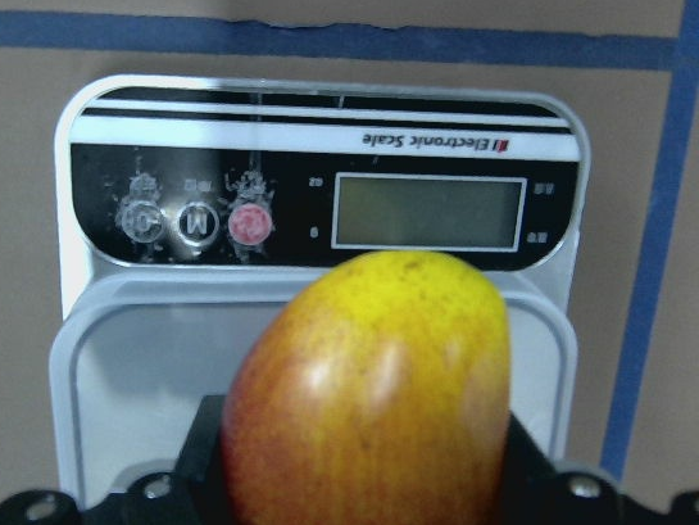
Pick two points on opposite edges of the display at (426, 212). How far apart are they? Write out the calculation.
Physical size: about 5.4 cm
Edges: (335, 210), (521, 215)
Size in the image = sqrt((521 - 335)^2 + (215 - 210)^2) = 186 px
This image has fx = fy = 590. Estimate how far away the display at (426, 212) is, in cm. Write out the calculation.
Distance = focal length * physical size / size in the image = 590 * 5.4 / 186 = 17.1 cm
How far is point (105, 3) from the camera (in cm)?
16.1
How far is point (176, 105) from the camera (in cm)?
15.5
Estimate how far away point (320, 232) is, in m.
0.166
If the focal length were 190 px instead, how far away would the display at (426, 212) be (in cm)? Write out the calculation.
Distance = focal length * physical size / size in the image = 190 * 5.4 / 186 = 5.5 cm
